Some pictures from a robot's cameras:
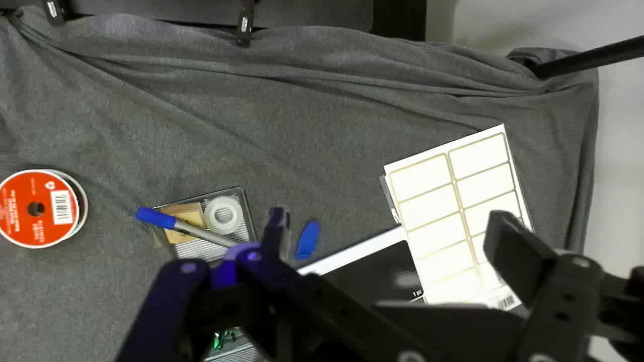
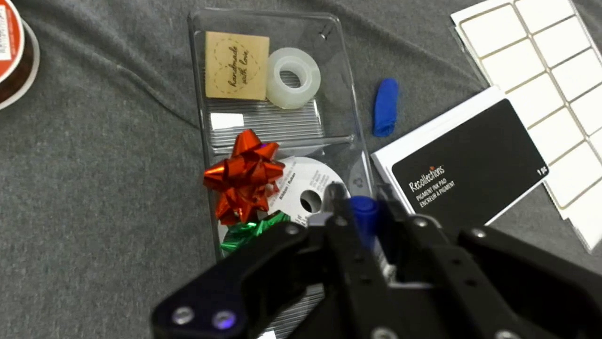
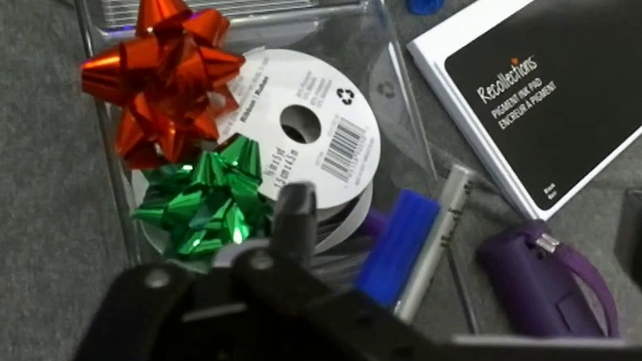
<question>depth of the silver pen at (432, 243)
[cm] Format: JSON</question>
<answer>{"result_cm": 22.8}</answer>
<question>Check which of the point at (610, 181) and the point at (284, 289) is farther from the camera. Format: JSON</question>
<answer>{"result": "point at (610, 181)"}</answer>
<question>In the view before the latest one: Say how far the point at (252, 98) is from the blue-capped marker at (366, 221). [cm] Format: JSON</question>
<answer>{"result_cm": 17.9}</answer>
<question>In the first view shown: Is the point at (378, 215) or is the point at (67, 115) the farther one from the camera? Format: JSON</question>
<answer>{"result": "point at (378, 215)"}</answer>
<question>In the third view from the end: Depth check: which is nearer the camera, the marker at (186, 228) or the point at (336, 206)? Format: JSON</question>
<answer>{"result": "marker at (186, 228)"}</answer>
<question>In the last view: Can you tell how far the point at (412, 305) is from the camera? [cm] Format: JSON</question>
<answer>{"result_cm": 23.0}</answer>
